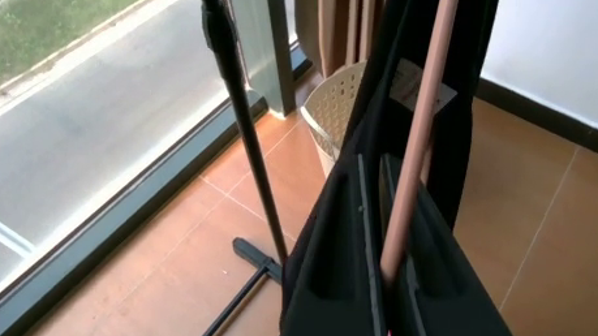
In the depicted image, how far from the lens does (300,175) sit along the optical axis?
1.38 m

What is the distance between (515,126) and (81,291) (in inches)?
56.71

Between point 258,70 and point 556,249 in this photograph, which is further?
point 258,70

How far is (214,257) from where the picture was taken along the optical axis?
3.993 feet

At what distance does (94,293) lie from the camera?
1188 millimetres

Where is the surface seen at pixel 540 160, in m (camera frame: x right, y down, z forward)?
(0.780, -0.025, 1.301)

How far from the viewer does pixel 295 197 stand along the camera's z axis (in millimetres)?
1324

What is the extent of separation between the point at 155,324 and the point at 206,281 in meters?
0.16

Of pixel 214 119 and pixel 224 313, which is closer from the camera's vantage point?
pixel 224 313

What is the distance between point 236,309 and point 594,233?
101.7 centimetres

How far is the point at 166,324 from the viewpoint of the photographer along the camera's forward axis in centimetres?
110.6

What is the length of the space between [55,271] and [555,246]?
4.520ft

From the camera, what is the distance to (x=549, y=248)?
1.10 meters

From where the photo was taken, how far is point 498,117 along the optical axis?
144.7 centimetres

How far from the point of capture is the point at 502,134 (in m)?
1.39

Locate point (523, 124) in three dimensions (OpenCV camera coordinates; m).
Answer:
(0.780, -0.154, 1.413)

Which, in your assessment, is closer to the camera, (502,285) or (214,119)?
(502,285)

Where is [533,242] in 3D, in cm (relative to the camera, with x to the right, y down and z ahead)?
(65.7, 20.9, 111.8)

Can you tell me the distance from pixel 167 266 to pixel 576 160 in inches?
51.18

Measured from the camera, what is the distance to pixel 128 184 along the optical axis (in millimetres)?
1340

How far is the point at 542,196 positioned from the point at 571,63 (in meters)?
0.41
